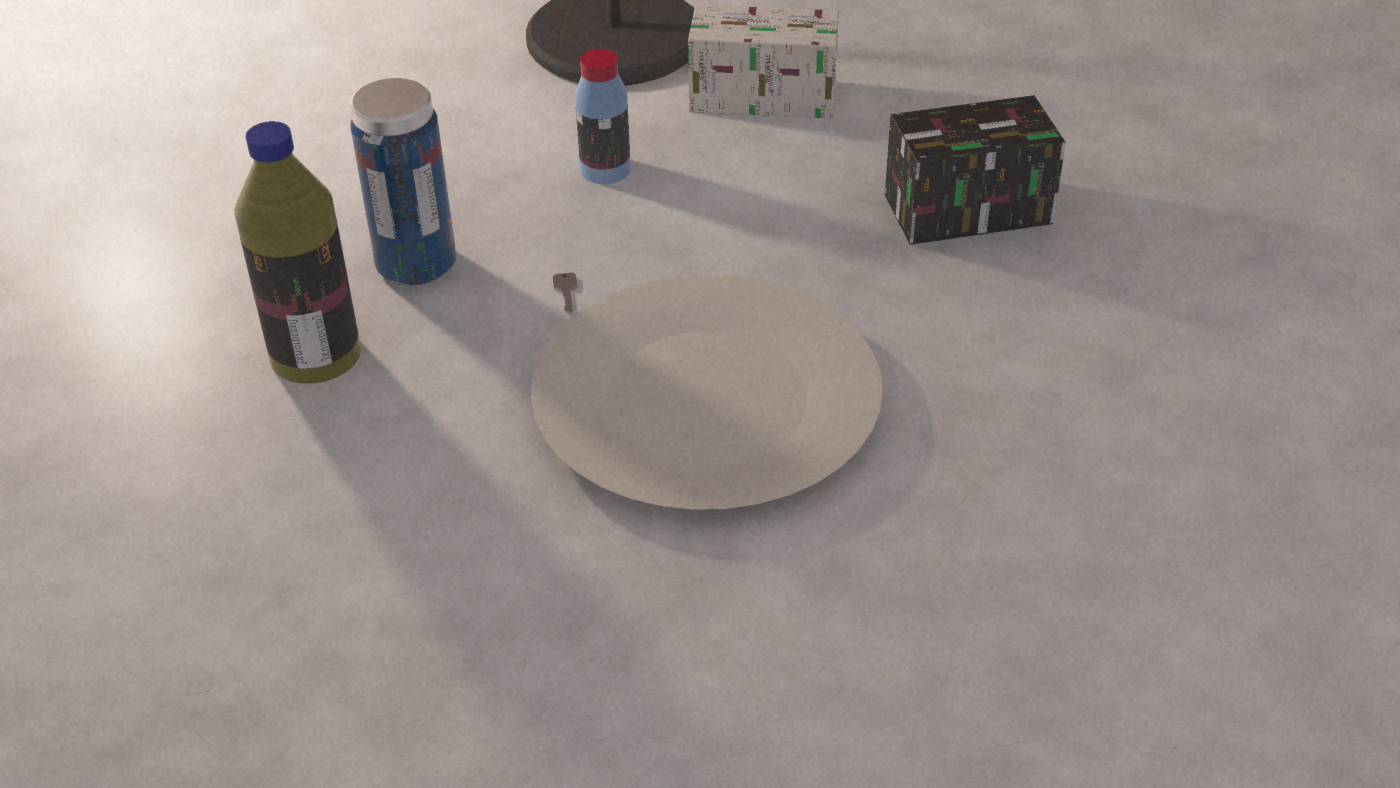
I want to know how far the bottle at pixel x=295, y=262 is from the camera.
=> 1.18m
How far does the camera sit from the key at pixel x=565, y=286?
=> 1.33m
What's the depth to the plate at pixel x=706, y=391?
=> 1.24m
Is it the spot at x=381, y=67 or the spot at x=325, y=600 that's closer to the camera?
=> the spot at x=325, y=600
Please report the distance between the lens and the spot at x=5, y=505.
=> 1.17m
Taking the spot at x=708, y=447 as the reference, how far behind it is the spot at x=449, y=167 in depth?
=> 0.26m
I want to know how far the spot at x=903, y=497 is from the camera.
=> 1.16m
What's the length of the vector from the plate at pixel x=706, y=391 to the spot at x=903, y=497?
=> 0.17m
